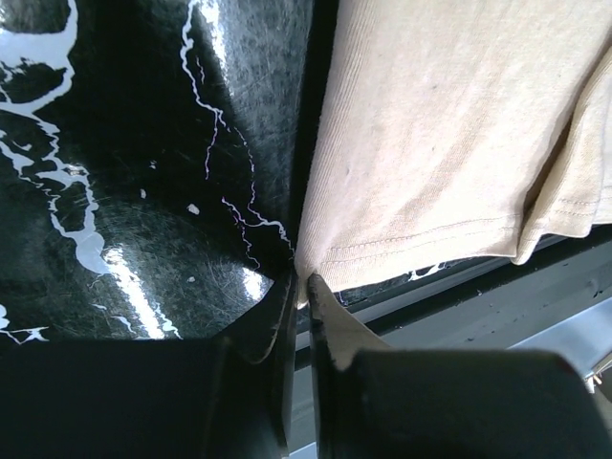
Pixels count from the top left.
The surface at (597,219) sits 0.218 m from the camera.
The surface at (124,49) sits 0.078 m from the camera.
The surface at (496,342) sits 0.318 m from the camera.
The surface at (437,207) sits 0.156 m from the camera.
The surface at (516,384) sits 0.031 m from the camera.
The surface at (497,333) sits 0.304 m from the camera.
